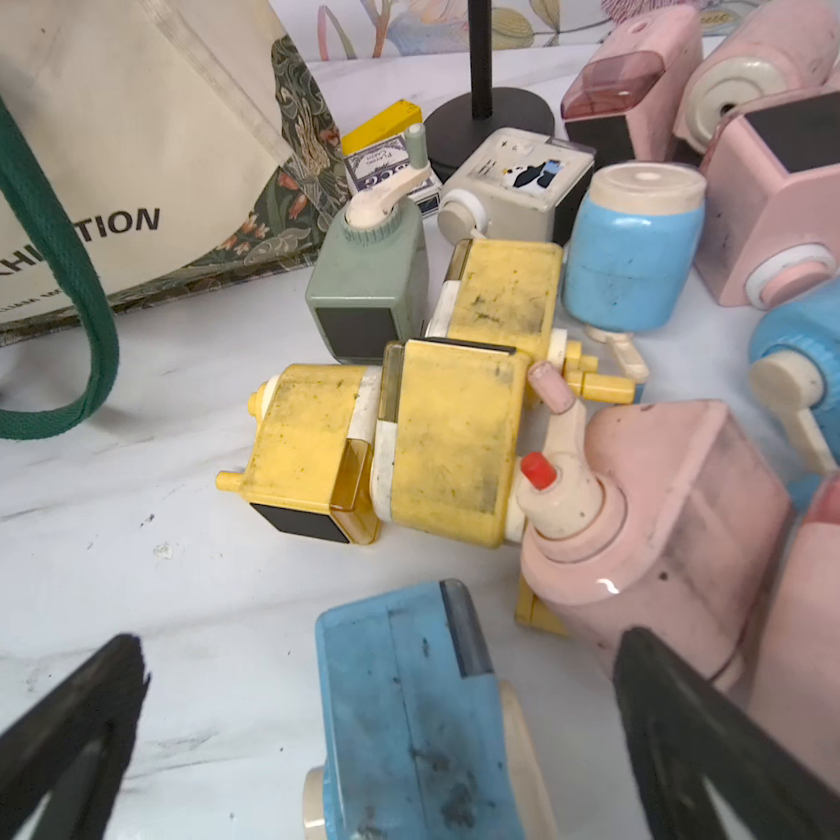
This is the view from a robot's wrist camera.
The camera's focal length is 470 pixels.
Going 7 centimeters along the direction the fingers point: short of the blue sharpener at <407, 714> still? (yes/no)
No
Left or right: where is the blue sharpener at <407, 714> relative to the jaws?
It's right for the blue sharpener at <407, 714>.
